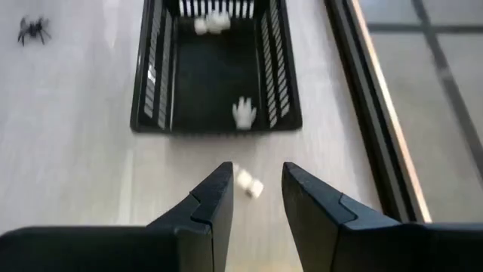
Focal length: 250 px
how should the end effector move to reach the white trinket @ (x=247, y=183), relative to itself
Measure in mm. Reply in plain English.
4 mm to the left, 52 mm down and 78 mm forward in the hand's frame.
